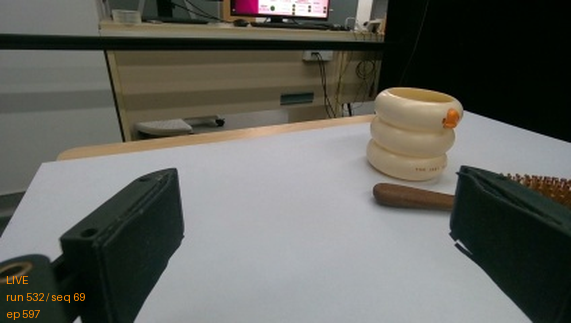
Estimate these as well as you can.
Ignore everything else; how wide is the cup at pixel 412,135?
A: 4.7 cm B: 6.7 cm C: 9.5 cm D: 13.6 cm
C
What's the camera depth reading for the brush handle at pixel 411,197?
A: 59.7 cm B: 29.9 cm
B
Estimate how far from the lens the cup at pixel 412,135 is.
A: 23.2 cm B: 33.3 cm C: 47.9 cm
B
